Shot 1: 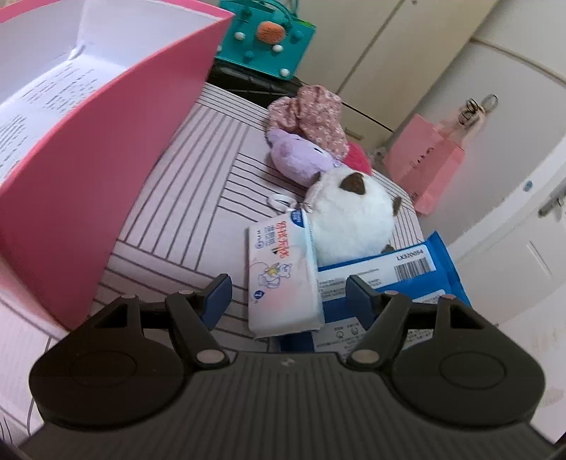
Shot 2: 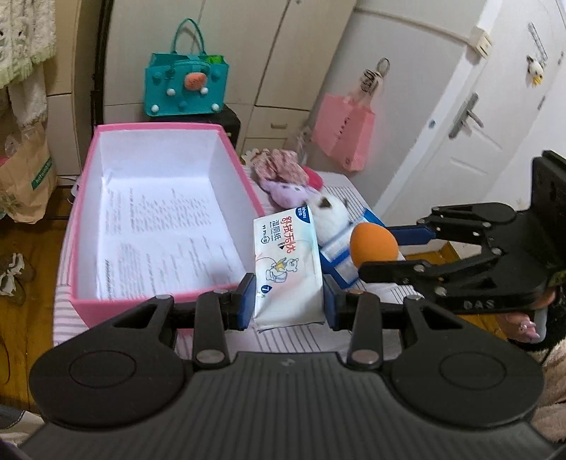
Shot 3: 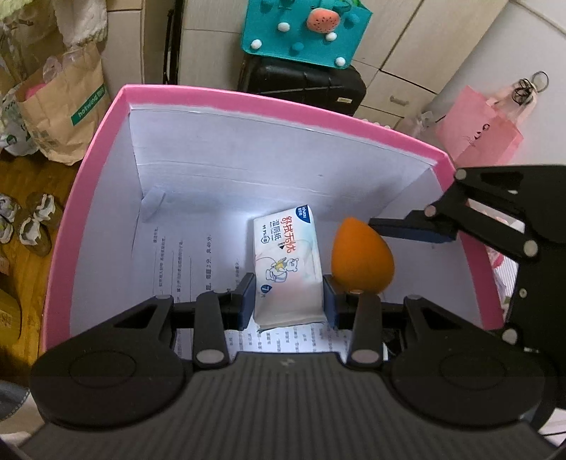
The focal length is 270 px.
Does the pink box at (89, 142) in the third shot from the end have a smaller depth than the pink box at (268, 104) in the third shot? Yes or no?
yes
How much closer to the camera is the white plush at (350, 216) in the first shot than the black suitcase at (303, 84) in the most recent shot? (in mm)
443 millimeters
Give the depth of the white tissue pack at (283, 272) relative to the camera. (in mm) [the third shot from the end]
approximately 149 millimeters
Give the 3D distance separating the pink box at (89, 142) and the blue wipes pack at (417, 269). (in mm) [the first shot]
approximately 176 millimeters
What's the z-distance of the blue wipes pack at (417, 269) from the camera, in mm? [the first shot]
approximately 147 millimeters
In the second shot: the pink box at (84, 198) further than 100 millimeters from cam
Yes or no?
yes
